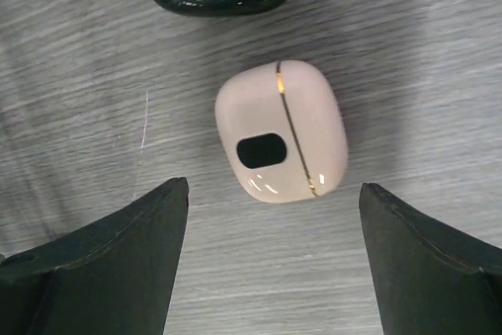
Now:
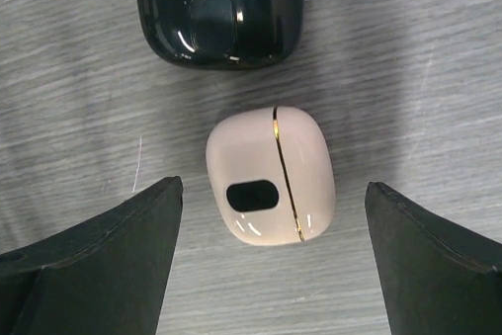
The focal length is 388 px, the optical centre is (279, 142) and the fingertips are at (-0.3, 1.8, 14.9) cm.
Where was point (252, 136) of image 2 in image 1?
[258, 92]
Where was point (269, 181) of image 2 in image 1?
[277, 134]
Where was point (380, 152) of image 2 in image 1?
[385, 103]
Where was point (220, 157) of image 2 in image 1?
[228, 114]
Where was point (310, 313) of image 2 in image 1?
[318, 271]
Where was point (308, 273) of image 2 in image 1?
[315, 230]
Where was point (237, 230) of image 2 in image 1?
[250, 188]
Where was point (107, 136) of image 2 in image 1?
[115, 92]
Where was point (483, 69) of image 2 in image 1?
[493, 11]
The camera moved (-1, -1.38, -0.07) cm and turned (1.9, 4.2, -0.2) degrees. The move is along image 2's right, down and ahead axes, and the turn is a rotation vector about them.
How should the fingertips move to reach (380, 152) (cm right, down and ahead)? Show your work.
Same point in image 1: (385, 103)
Lens distortion: small
With the camera's turn undone = (385, 103) rotated by (-1.9, -4.2, 0.2) degrees = (355, 117)
Disparity in y = 117 - 152 = -35 px
Pixels from centre = 117 - 142 = -25 px
Depth = (focal length · move down - pixels from centre · move ahead) / disparity = (388 · (-1.38) - (-25) · (-0.07)) / (-35) = (-535.44 - 1.75) / (-35) = -537.19 / (-35) = 15.3 cm
Right of the camera = (x - centre x) · depth / focal length = (380 - 279) · 15.3 / 388 = 4.0 cm
Down from the camera = (y - centre y) · depth / focal length = (152 - 142) · 15.3 / 388 = 0.4 cm
From the fingertips = (right, down, depth) - fingertips = (4.0, 0.4, 15.3) - (-0.3, 1.8, 14.9) = (4.3, -1.4, 0.4) cm
If I closed now, would that point be between the fingertips? maybe
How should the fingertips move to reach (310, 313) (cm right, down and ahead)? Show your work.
Same point in image 1: (318, 271)
Lens distortion: small
With the camera's turn undone = (318, 271) rotated by (-1.9, -4.2, 0.2) degrees = (289, 285)
Disparity in y = 285 - 313 = -28 px
Pixels from centre = 285 - 142 = 143 px
Depth = (focal length · move down - pixels from centre · move ahead) / disparity = (388 · (-1.38) - 143 · (-0.07)) / (-28) = (-535.44 - (-10.01)) / (-28) = -525.43 / (-28) = 18.8 cm
Right of the camera = (x - centre x) · depth / focal length = (310 - 279) · 18.8 / 388 = 1.5 cm
Down from the camera = (y - centre y) · depth / focal length = (313 - 142) · 18.8 / 388 = 8.3 cm
From the fingertips = (right, down, depth) - fingertips = (1.5, 8.3, 18.8) - (-0.3, 1.8, 14.9) = (1.8, 6.5, 3.9) cm
If I closed now, would that point be between the fingertips? no
